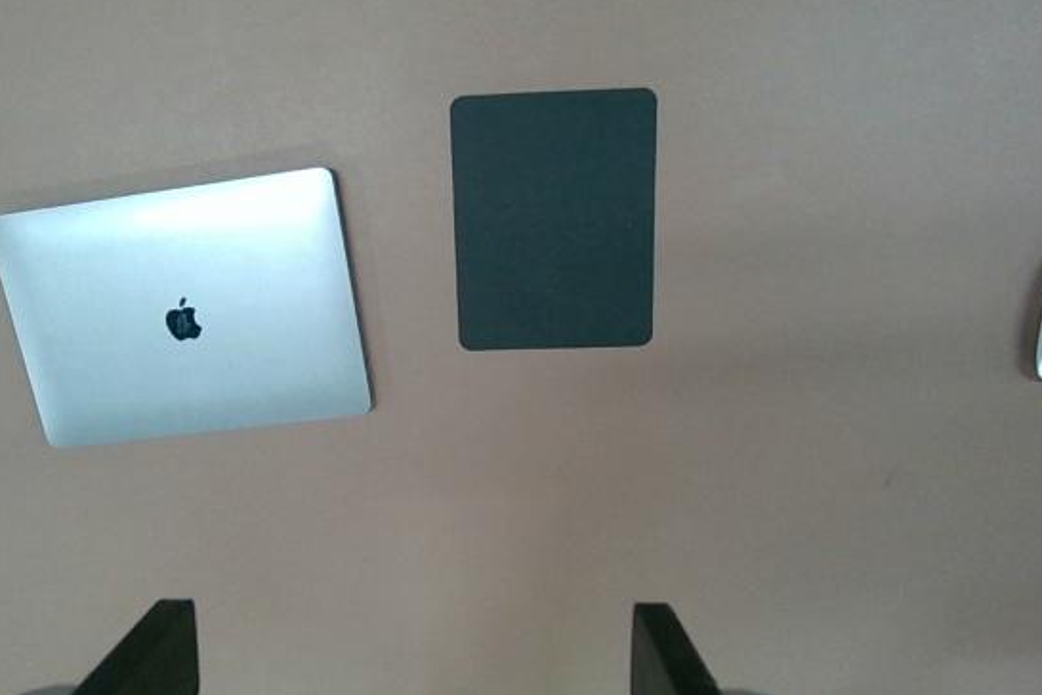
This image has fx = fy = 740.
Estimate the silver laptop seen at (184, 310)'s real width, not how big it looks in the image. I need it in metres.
About 0.213 m
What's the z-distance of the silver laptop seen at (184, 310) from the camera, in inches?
About 25.0 in
